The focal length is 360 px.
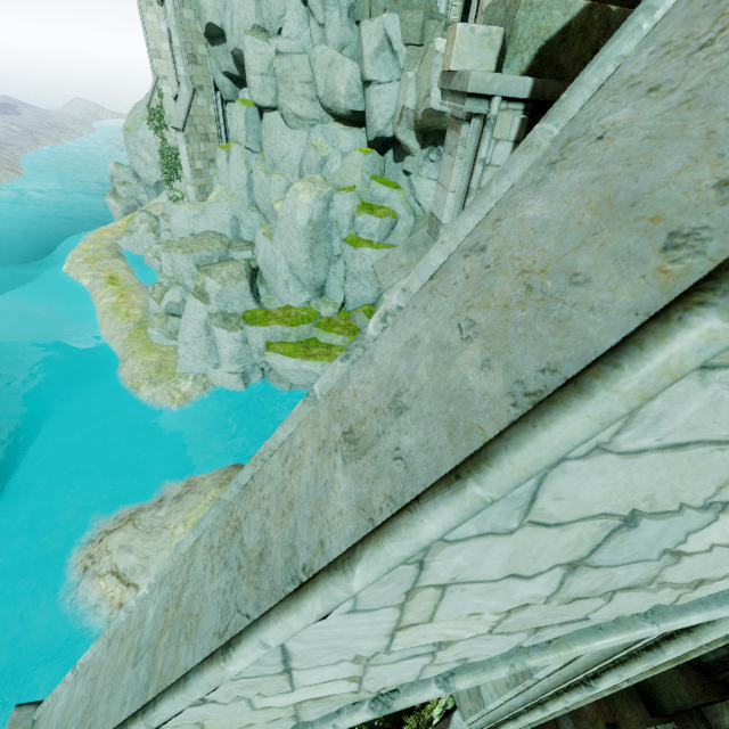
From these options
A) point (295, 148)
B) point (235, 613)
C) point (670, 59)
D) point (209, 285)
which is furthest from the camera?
point (295, 148)

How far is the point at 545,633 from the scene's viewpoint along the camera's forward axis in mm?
1540

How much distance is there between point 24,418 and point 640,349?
74.8 ft

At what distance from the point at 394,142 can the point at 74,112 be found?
90.0 meters

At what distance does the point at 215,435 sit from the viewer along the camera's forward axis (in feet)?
51.5

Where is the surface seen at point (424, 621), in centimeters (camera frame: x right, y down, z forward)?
(19, 81, 115)

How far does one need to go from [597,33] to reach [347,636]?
5.29 metres

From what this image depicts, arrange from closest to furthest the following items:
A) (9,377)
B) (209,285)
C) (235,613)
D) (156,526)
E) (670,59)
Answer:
(670,59)
(235,613)
(156,526)
(209,285)
(9,377)

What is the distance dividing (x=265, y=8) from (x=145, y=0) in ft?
37.2

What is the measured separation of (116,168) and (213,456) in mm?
30105

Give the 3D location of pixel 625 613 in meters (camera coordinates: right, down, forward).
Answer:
(1.08, 1.03, 1.51)

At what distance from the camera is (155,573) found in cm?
222

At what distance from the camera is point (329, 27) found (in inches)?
535

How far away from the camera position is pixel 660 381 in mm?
556

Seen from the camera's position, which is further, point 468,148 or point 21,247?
point 21,247

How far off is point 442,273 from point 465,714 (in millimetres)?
6518

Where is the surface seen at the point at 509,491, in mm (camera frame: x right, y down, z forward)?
(279, 244, 700)

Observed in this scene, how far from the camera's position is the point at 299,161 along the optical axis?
1722 centimetres

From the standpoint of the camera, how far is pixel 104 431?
15062 mm

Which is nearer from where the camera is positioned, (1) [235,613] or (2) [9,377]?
(1) [235,613]

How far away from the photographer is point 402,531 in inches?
31.4

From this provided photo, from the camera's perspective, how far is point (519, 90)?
3.58 m

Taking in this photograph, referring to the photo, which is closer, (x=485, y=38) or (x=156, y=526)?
(x=485, y=38)
